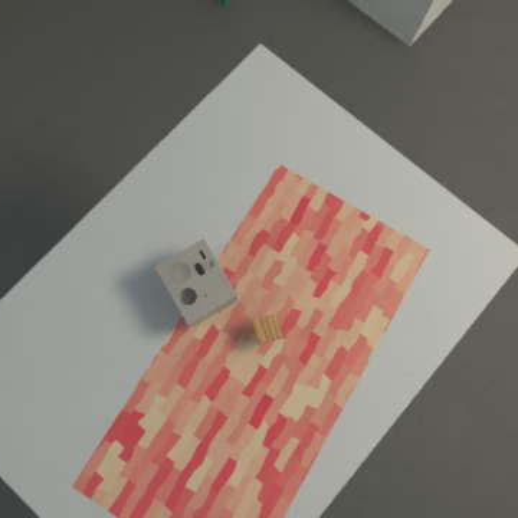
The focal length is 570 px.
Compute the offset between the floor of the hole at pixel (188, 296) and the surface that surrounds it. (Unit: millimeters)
20 millimetres
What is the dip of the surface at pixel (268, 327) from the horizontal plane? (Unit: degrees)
0°
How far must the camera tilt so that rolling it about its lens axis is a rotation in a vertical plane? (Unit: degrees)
75°
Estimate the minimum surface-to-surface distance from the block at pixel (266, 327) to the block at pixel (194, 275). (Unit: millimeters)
46 millimetres
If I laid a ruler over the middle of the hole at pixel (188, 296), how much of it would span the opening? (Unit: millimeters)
29 millimetres
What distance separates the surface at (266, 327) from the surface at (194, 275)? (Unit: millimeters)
150 millimetres
